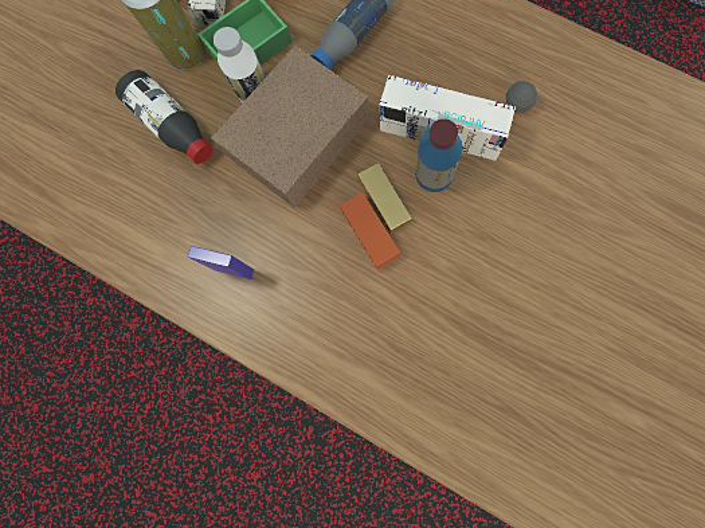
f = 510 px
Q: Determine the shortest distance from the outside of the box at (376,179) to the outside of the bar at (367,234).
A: around 0.2 inches
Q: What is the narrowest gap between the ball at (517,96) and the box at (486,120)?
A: around 1.0 inches
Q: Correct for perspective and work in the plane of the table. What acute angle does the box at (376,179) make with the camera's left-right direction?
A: around 61°
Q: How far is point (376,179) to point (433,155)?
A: around 4.2 inches
